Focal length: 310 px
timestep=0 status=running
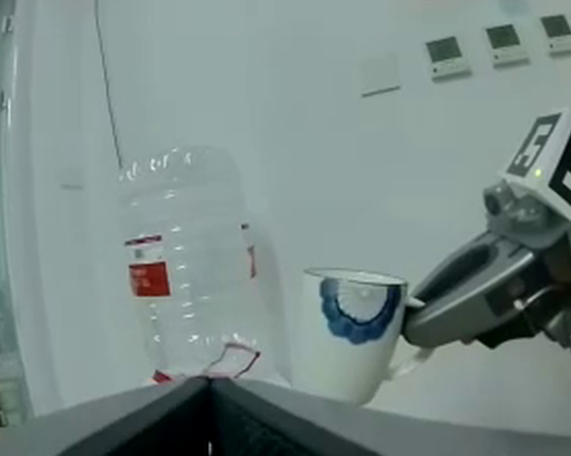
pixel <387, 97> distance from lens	0.659 m.
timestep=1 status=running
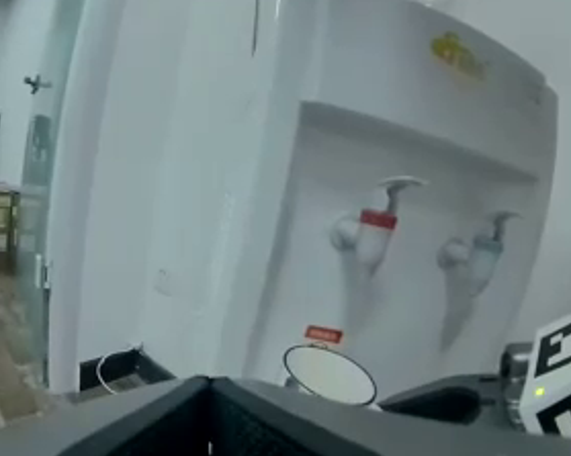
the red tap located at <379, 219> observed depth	0.214 m.
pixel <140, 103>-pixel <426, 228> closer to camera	Pixel <426, 228>.
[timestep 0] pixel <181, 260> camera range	0.478 m.
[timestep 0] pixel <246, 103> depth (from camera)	0.759 m.
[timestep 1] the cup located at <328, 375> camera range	0.252 m.
